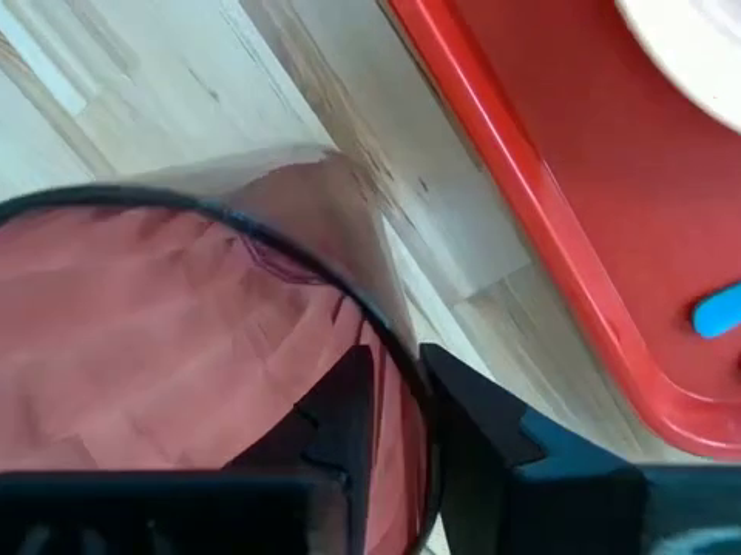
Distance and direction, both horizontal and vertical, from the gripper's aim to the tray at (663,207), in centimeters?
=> 12.3 cm right; 0.9 cm up.
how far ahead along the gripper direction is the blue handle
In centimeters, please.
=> Roughly 11.3 cm.
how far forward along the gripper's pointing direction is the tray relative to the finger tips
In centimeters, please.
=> Roughly 11.6 cm.
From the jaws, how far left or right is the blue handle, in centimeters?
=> 16.4 cm right.
